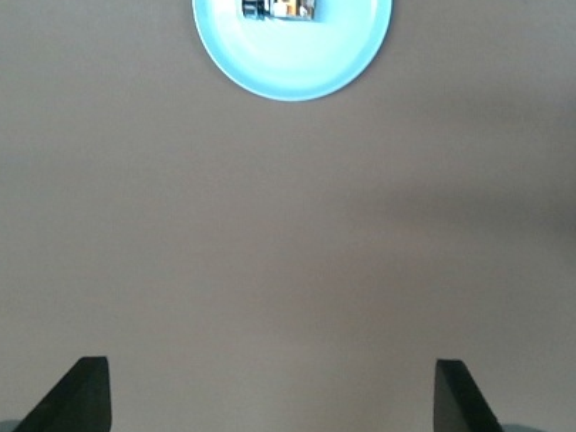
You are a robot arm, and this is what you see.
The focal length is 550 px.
(1) From where the camera is, is pixel (214, 367) the more distant one compared to pixel (76, 83)?
a) Yes
b) No
Solution: a)
(2) From where the camera is, is pixel (417, 27) the more distant one compared to pixel (524, 326)?
a) Yes
b) No
Solution: b)
(3) 800 mm — is pixel (73, 76) closer than that to the camera?
a) No
b) Yes
Solution: b)
(4) Please tell me the depth of pixel (532, 236) as seen from the camera.
a) 1544 mm
b) 2552 mm
c) 564 mm
d) 933 mm
Solution: c)
(5) i need the depth for pixel (323, 114)
a) 546 mm
b) 294 mm
c) 159 mm
d) 1014 mm
Solution: a)
(6) Estimate the distance that separates pixel (76, 83) and pixel (323, 114).
a) 122 mm
b) 254 mm
Solution: b)
